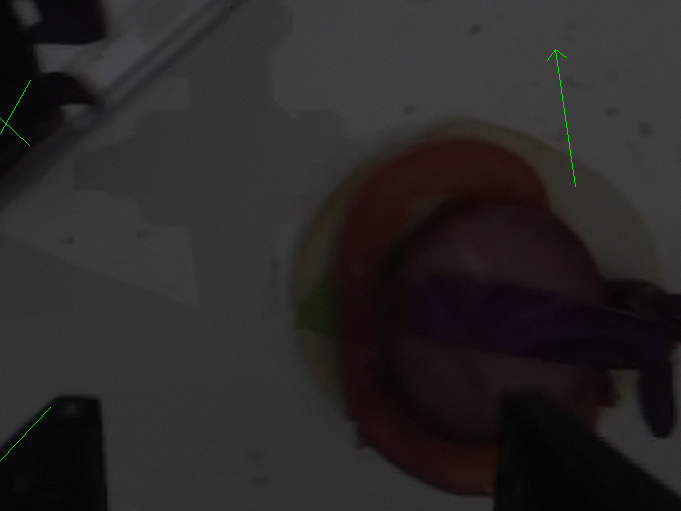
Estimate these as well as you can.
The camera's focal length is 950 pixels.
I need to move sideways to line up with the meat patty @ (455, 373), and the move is 0.039 m to the right.
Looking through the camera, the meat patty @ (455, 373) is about 0.232 m away.
